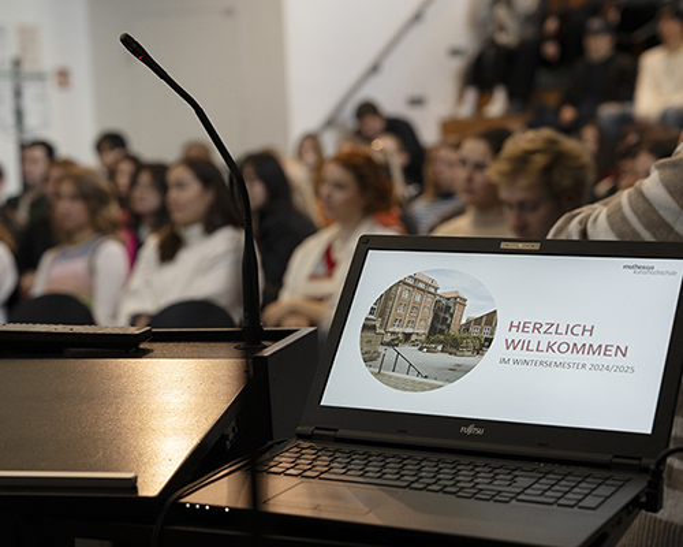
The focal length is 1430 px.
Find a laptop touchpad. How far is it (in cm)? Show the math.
Location: (329, 498)
Edges: (268, 499), (385, 499)
Span in pixels = 385 - 268 = 117 px
True span ≈ 10.5 cm
Depth = focal length * true span / span in pixels = 1430 * 10.5 / 117 = 128.3 cm
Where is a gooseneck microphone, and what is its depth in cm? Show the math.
Location: (250, 249)
Edges: (124, 33), (261, 345)
Span in pixels = sqrt((261 - 124)^2 + (345 - 33)^2) = 341 px
True span ≈ 37.0 cm
Depth = focal length * true span / span in pixels = 1430 * 37.0 / 341 = 155.2 cm
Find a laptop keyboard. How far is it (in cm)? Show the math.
Location: (447, 475)
Edges: (261, 464), (622, 486)
Span in pixels = sqrt((622 - 261)^2 + (486 - 464)^2) = 362 px
True span ≈ 33.2 cm
Depth = focal length * true span / span in pixels = 1430 * 33.2 / 362 = 131.1 cm
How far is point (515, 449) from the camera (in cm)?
134.9
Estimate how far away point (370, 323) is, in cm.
146.7
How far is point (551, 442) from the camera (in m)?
1.342
